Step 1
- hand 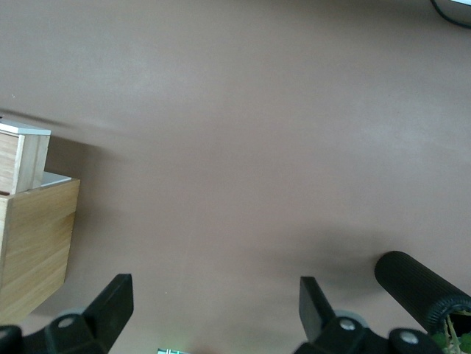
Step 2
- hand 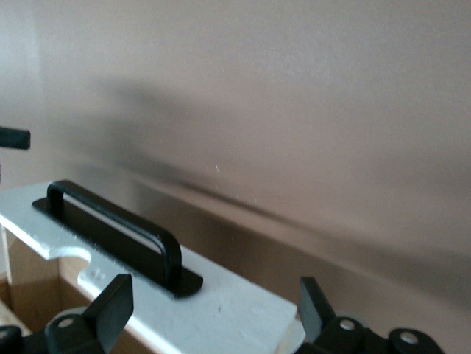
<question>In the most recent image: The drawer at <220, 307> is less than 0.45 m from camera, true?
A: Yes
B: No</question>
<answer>A</answer>
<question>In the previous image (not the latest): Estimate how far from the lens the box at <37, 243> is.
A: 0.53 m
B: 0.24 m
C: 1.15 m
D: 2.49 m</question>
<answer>A</answer>
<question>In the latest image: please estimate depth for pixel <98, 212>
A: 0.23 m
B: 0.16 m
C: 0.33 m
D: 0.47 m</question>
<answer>A</answer>
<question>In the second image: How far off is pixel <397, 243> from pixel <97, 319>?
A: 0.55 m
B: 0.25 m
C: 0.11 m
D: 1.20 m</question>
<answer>B</answer>
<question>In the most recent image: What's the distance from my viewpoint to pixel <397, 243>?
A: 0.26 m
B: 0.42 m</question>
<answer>A</answer>
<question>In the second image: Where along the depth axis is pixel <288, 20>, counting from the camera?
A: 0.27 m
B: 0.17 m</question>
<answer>A</answer>
